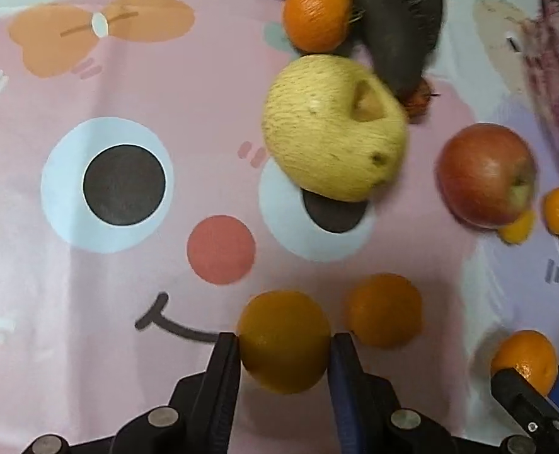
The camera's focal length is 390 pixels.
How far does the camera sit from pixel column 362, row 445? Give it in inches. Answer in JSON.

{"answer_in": 2.6}

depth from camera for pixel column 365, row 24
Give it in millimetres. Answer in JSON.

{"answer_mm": 203}

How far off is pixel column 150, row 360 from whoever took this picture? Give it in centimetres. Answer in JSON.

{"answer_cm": 16.8}

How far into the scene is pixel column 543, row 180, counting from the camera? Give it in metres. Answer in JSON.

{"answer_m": 0.287}

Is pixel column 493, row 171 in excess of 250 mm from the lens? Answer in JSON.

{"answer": false}

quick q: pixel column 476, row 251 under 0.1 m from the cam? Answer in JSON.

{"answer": false}

